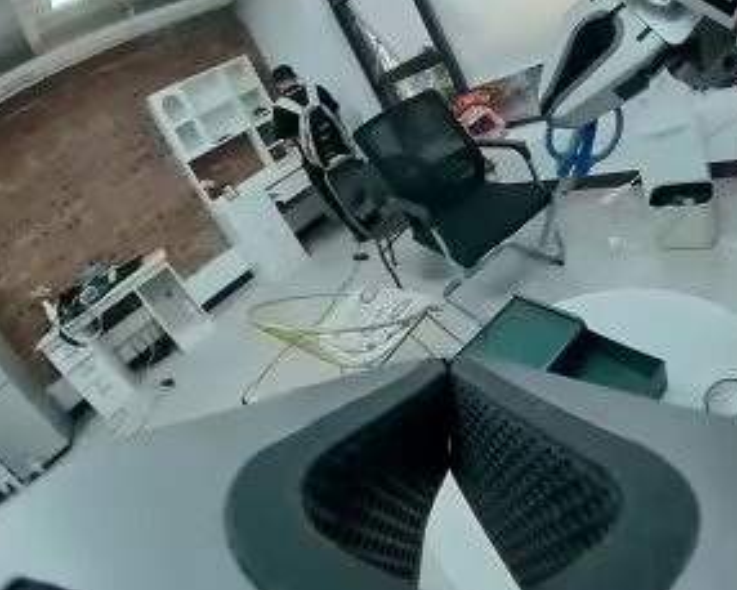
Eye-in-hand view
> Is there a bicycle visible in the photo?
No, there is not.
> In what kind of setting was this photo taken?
It was taken in an indoor room resembling an office or a workspace, with a brick-patterned wall and a pale floor.
> What is the depth value of pixel (684, 117)? A rough figure will do. Use a full sentence.
Looking through the camera, pixel (684, 117) is about 1.1 meters away.
> Need the farther of pixel (230, 21) and the container at (565, 346) from the camera. Use a full sentence.
Of pixel (230, 21) and the container at (565, 346), the one farther from the camera is pixel (230, 21).
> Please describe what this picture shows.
A tilted view past gripper jaws shows a room with desks, a black mesh chair, a person wearing a backpack harness, a dark green open box on a round white table, and another gripper holding blue-handled scissors.
